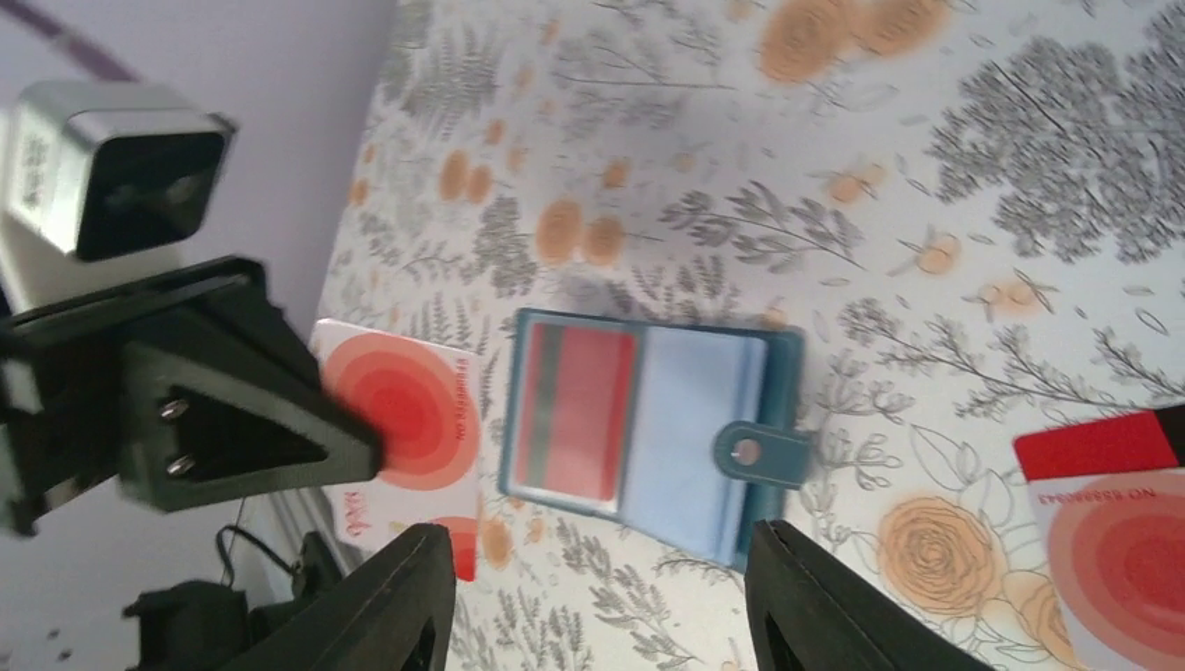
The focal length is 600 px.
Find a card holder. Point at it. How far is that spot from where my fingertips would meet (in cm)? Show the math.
Where the fingertips would meet: pixel (607, 554), depth ≈ 9.5 cm
Card holder: pixel (656, 446), depth ≈ 28.2 cm
Ahead = object depth - fingertip depth = 28.2 - 9.5 = 18.7 cm
Right of the fingertips ≈ 2.7 cm
Down from the fingertips ≈ 1.6 cm
Straight-line distance = sqrt(ahead^2 + right^2 + down^2) = sqrt(18.7^2 + 2.7^2 + 1.6^2) = 19.0 cm
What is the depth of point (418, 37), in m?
0.546
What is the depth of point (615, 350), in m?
0.301
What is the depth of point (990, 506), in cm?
19.6
